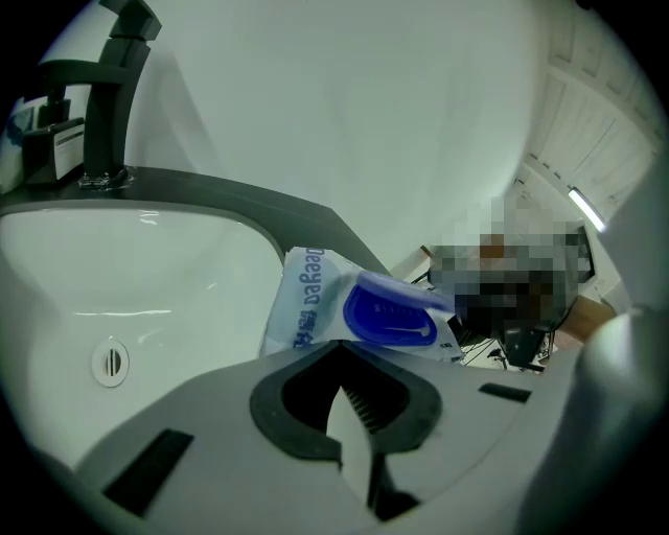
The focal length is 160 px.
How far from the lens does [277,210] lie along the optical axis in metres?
0.217

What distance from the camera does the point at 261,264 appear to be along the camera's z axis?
162 mm

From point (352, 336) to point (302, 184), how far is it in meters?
0.283

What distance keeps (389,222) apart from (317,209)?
34.6 centimetres

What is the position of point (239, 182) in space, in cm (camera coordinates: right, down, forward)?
(-15.6, -13.7, 21.7)

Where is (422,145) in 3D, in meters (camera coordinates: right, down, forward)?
(0.243, -0.337, 0.344)

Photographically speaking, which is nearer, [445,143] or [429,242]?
[445,143]

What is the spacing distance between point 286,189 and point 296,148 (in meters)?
0.077

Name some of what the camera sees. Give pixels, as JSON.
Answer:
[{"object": "pack", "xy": [308, 302]}]

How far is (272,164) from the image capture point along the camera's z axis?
0.225 meters

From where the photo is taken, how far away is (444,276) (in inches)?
5.91

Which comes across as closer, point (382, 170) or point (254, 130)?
point (254, 130)

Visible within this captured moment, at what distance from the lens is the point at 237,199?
188 millimetres

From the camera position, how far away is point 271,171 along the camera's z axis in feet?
0.766

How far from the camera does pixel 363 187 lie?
36.7 cm

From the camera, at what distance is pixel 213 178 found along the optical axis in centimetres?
18.5

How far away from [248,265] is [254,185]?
16.1cm
